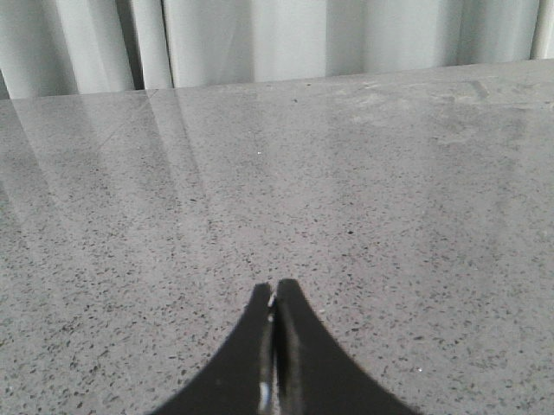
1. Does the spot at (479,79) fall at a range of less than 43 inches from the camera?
Yes.
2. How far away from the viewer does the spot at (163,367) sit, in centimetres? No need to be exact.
19
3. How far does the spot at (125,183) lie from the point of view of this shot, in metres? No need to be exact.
0.37
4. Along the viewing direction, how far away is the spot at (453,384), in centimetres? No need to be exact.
17
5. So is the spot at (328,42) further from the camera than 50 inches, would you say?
No.
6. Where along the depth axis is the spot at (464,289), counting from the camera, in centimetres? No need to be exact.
22
